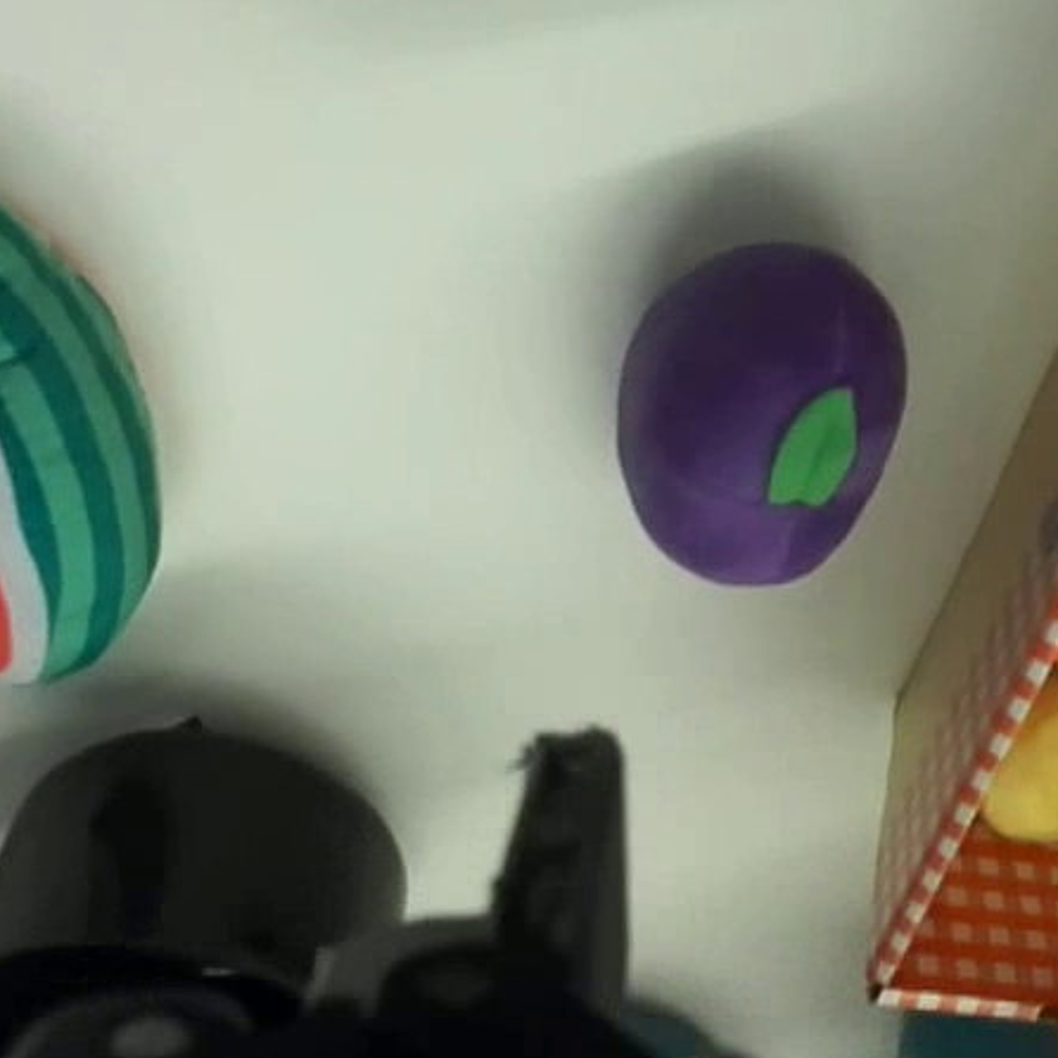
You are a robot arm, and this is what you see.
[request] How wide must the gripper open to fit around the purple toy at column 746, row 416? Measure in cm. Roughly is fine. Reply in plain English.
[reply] A grasp on the purple toy at column 746, row 416 requires a jaw opening of about 6cm.
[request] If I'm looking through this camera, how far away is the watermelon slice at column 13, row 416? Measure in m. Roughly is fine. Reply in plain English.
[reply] From the lens, the watermelon slice at column 13, row 416 is about 0.37m away.
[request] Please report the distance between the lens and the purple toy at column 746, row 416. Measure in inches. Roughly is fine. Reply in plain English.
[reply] Relative to the camera, the purple toy at column 746, row 416 sits at a depth of 14in.
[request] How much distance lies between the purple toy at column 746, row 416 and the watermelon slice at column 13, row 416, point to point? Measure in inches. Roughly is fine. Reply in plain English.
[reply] The straight-line distance between the purple toy at column 746, row 416 and the watermelon slice at column 13, row 416 is 6in.
